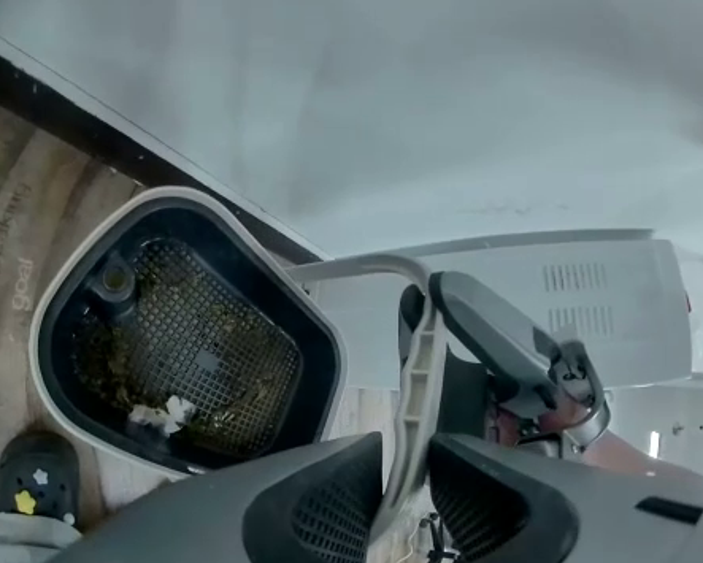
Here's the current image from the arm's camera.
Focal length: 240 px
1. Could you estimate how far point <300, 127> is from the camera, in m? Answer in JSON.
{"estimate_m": 0.262}
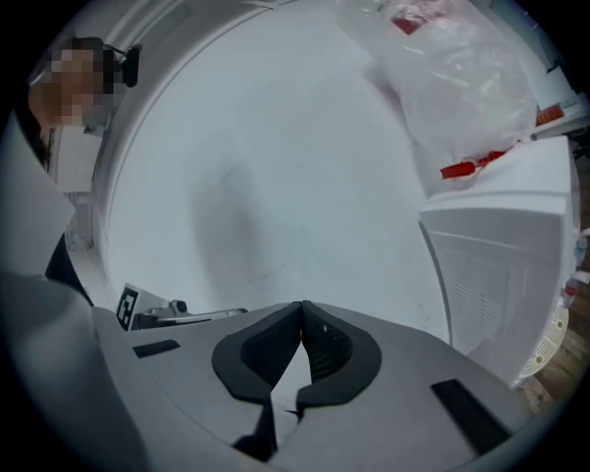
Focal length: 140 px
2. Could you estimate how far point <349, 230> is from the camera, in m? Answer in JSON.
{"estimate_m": 0.305}
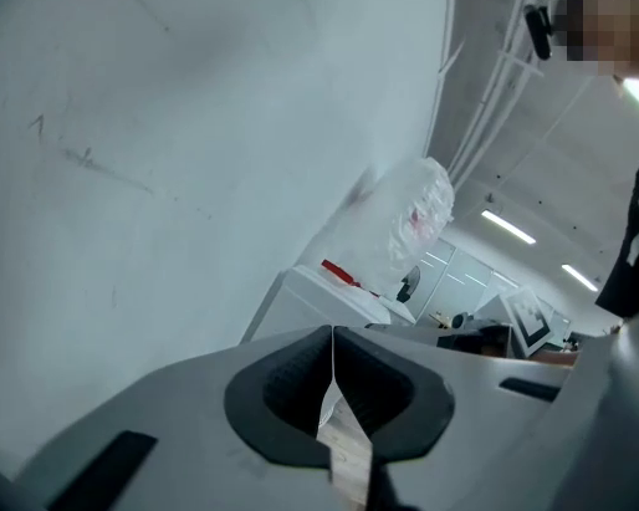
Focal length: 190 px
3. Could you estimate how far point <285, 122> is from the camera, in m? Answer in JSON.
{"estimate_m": 0.231}
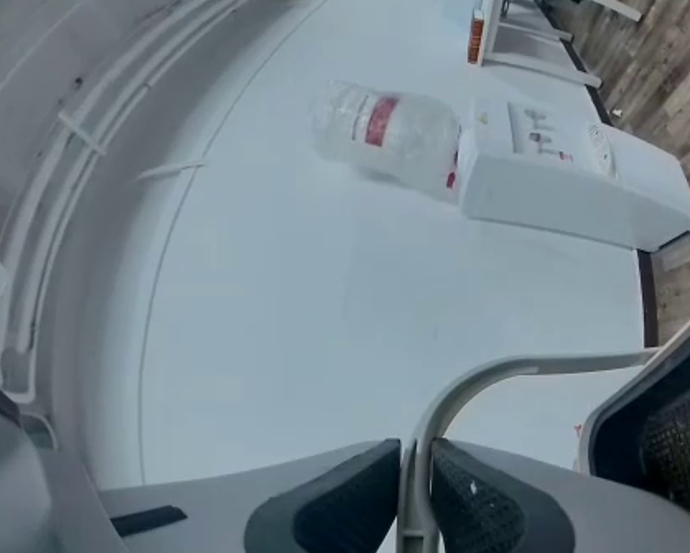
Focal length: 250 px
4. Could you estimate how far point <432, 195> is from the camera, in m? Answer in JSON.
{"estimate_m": 0.833}
